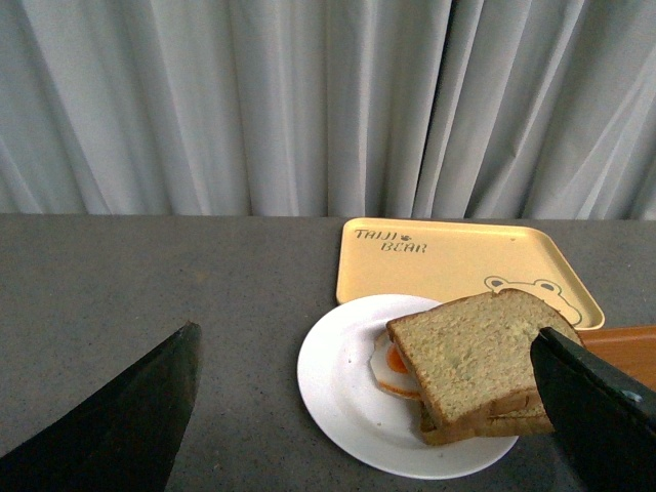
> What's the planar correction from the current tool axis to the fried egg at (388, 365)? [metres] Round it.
Right 0.05 meters, down 0.22 meters.
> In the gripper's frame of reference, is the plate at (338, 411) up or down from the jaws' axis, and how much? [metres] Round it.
Down 0.23 meters.
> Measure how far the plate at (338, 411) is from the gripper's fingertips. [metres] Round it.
0.28 meters.
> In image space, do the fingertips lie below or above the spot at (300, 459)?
Above.
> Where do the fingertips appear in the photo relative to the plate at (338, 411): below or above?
Above.
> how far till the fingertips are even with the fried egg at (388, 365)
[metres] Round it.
0.20 meters.
